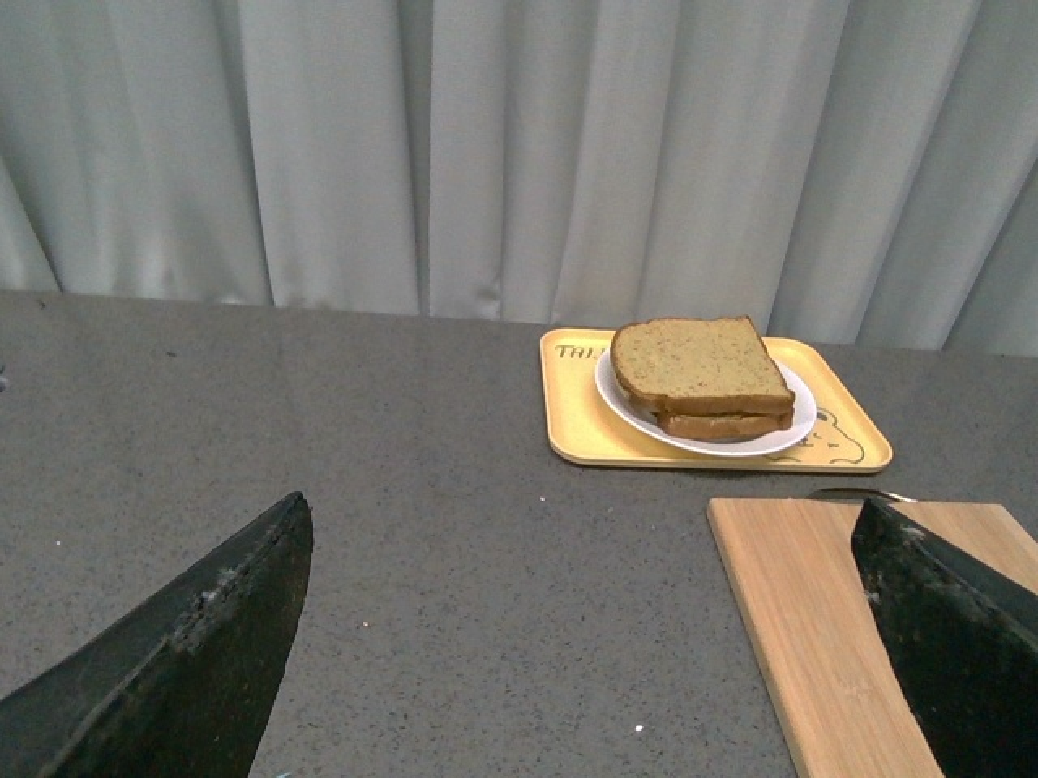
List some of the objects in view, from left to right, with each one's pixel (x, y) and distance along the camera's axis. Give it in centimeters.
yellow tray: [583, 428]; 59.0 cm
bread slice: [672, 365]; 56.2 cm
bread slice: [725, 425]; 54.3 cm
gray curtain: [836, 170]; 67.8 cm

